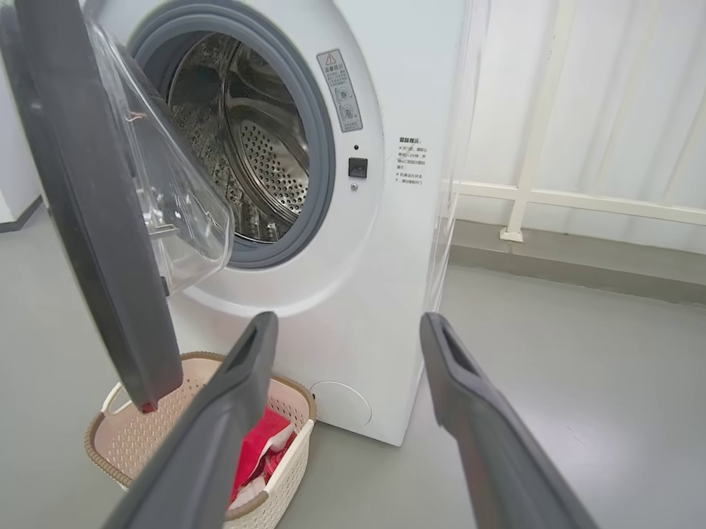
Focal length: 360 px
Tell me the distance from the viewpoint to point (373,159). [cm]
About 39.0cm.
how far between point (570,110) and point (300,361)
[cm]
~101.0cm
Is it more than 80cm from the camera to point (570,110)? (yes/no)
yes
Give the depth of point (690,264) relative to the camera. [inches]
43.2in, roughly.
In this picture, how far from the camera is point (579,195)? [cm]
It's 107.5cm away.
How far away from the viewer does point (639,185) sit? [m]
Approximately 1.049m.
